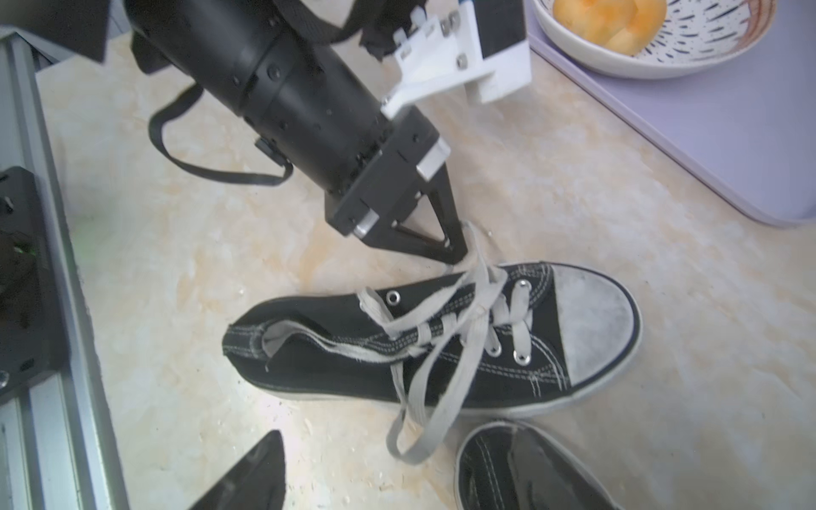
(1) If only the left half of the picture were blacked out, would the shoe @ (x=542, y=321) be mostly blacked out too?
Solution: No
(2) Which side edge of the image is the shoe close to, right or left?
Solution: Right
